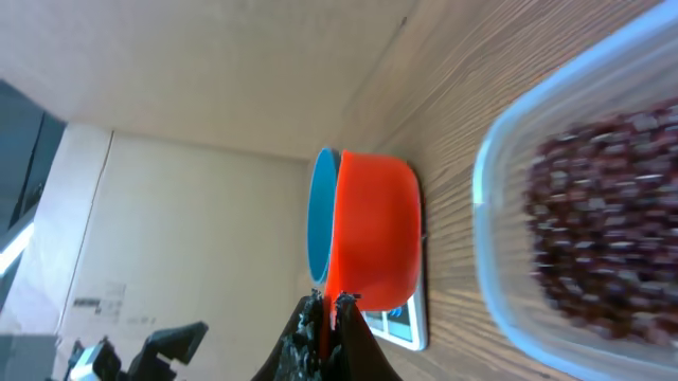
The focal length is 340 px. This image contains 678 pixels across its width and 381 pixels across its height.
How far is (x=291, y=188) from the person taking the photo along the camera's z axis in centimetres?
125.0

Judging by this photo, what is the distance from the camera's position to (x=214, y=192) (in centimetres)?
116.7

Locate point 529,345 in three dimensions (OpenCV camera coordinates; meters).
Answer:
(0.081, 0.066, 0.143)

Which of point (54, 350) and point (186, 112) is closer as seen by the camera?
point (186, 112)

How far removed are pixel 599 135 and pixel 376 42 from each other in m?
0.467

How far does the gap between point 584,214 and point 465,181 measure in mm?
165

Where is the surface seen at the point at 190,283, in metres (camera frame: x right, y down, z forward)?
(-0.473, 0.306, 1.109)

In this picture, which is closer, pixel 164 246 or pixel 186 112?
pixel 186 112

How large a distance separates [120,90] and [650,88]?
91.9 centimetres

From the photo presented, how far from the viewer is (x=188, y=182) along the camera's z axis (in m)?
1.141

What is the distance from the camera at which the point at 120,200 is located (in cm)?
107.0

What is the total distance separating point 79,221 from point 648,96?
1.267 meters

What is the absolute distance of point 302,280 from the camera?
104.2cm

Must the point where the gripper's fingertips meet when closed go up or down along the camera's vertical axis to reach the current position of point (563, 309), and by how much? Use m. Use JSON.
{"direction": "down", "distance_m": 0.021}

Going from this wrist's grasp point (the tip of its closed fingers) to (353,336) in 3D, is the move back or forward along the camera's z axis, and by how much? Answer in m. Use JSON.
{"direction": "back", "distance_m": 0.026}

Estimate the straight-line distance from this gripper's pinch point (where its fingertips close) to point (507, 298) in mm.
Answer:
107

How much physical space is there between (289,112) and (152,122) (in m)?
0.424

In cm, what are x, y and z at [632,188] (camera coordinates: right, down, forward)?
(11.9, 0.0, 13.7)

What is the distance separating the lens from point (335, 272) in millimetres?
109

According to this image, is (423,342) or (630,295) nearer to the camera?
(630,295)

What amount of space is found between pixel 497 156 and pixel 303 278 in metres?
0.915

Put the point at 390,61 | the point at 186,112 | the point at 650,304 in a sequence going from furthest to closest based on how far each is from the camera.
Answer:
the point at 186,112
the point at 390,61
the point at 650,304

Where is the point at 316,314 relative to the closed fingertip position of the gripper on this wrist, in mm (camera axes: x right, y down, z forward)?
(-4, -6, -16)

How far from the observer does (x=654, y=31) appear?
0.365 ft

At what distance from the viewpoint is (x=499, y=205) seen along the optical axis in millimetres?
178

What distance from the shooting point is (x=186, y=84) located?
0.736 meters

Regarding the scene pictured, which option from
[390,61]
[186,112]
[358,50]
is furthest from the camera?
[186,112]
